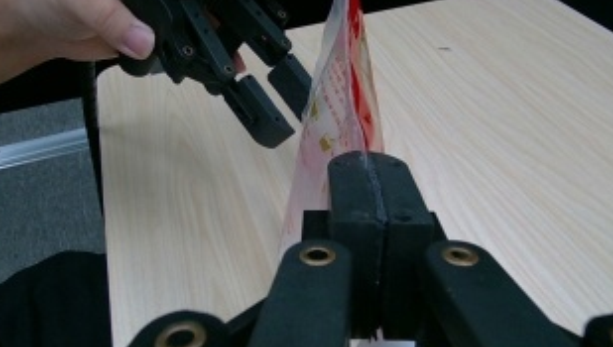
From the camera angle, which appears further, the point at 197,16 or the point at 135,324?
the point at 135,324

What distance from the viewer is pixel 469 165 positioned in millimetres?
367

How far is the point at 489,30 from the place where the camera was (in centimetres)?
51.3

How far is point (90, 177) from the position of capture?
118.5 cm

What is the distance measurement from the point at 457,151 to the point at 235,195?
197 millimetres

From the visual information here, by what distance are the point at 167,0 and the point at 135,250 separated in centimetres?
18.3

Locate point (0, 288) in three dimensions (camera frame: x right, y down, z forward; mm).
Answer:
(-269, 101, 395)

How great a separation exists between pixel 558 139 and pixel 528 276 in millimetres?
156

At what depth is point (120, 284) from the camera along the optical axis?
30.3 cm

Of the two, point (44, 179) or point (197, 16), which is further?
point (44, 179)

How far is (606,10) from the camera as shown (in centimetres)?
131.1

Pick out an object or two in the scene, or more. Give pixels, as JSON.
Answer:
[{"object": "film", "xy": [344, 92]}]

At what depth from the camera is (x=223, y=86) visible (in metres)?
0.23

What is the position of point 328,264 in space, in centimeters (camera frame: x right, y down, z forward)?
(0.4, 1.5, 7.1)

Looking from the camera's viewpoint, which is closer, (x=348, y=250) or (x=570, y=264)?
(x=348, y=250)

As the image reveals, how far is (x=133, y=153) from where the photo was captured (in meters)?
0.39

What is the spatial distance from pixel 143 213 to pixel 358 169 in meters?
0.28

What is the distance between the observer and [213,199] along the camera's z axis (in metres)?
0.35
